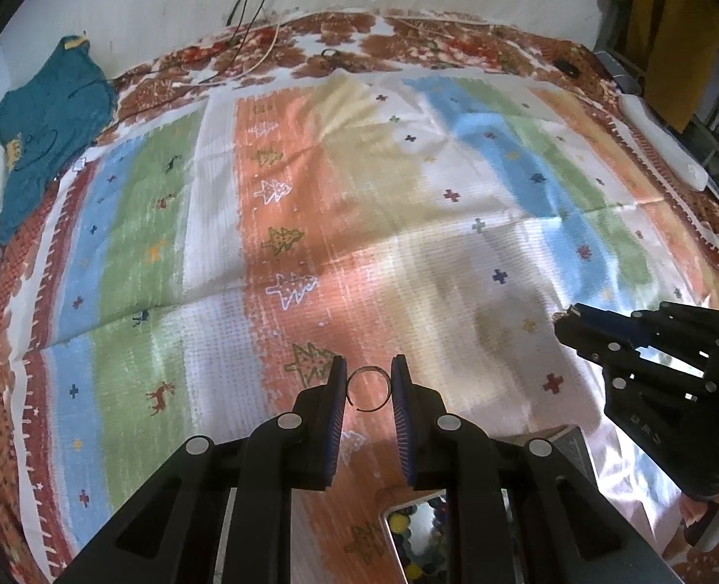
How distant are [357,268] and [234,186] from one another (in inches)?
7.38

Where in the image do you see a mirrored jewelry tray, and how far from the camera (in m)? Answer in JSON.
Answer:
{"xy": [415, 548], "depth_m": 0.158}

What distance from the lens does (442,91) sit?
0.451 meters

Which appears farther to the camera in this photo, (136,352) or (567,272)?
(567,272)

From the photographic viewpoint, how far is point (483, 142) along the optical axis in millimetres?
375

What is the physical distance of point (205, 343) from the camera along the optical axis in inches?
9.01

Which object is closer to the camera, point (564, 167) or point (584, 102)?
point (564, 167)

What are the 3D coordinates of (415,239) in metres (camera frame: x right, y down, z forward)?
(0.052, -0.049, 0.274)

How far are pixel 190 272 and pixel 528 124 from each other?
577 mm

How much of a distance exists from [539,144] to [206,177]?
1.669ft

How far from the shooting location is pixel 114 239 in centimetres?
28.1

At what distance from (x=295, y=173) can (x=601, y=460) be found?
0.439m

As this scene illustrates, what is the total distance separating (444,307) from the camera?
258 mm

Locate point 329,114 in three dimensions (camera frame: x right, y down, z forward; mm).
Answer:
(-46, -264, 390)

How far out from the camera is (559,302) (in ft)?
0.837

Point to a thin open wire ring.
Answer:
(369,389)

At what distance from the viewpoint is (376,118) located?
38.5cm

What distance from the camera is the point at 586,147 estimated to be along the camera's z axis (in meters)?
0.419

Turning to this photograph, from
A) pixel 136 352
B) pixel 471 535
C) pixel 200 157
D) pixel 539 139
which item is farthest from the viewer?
pixel 539 139
